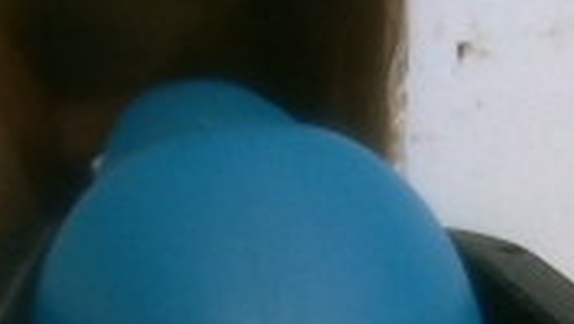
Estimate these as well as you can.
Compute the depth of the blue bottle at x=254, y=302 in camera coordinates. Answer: 7.0 cm.
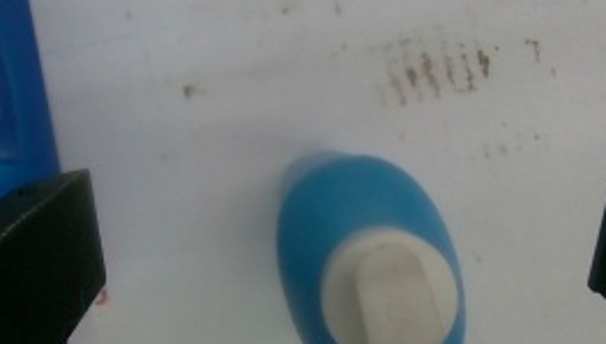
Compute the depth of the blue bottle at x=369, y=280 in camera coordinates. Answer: 11.2 cm.
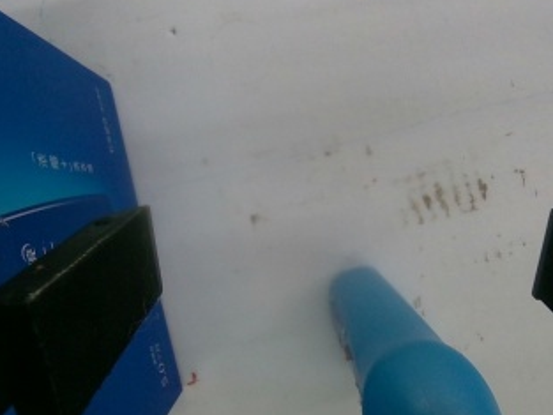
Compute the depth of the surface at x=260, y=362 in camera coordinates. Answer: 30.4 cm.
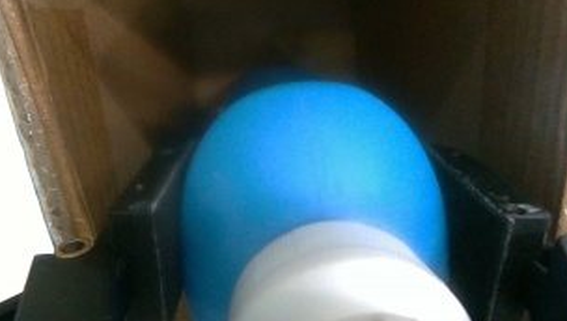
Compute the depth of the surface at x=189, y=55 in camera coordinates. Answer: 21.0 cm.
